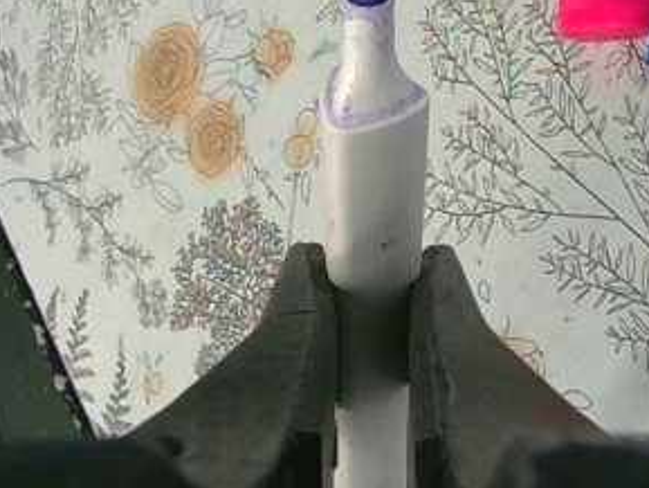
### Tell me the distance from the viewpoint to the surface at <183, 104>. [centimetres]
36.6 centimetres

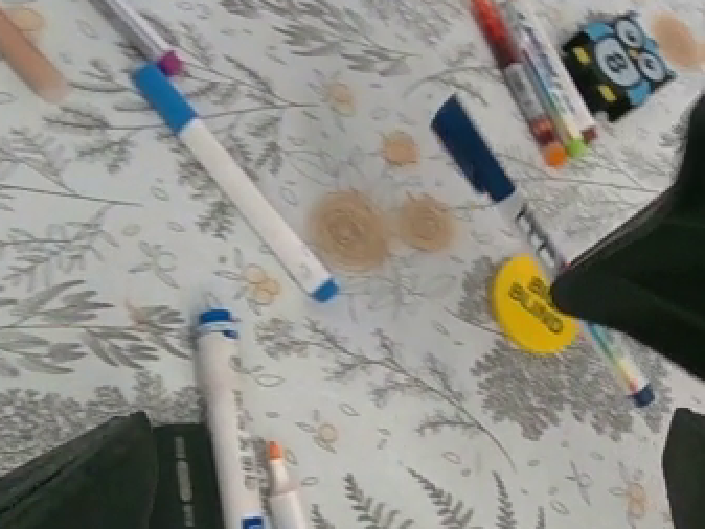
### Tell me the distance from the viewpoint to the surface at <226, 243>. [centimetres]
37.9 centimetres

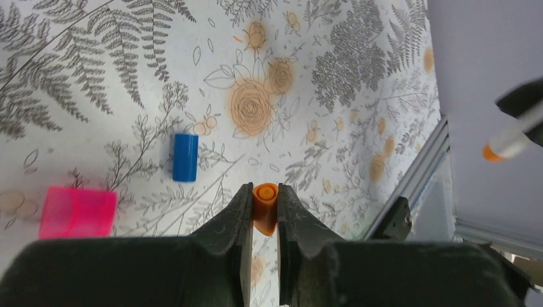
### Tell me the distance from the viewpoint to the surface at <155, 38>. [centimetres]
16.6 centimetres

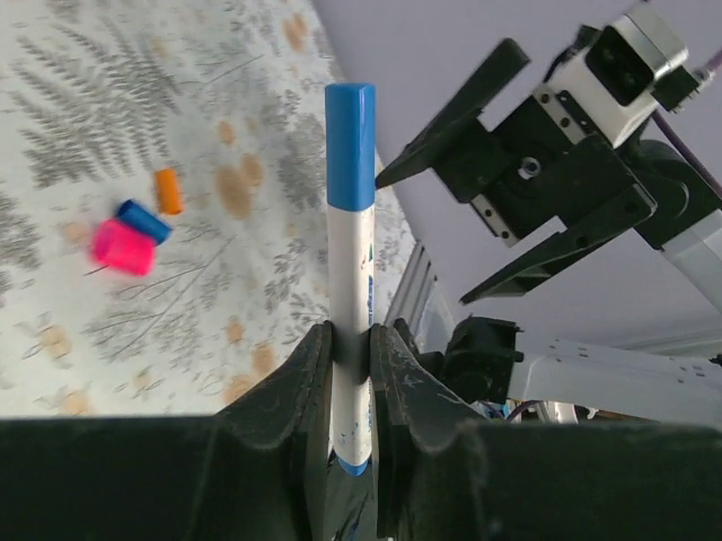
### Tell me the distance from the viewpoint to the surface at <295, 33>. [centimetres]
59.2 centimetres

